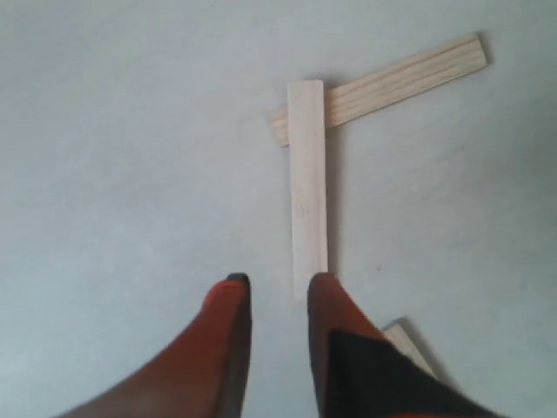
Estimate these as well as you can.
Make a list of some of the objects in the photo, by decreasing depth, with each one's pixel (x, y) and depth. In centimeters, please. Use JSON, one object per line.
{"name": "wooden block", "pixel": [410, 77], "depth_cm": 20.8}
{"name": "wooden block", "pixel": [305, 98], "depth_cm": 20.2}

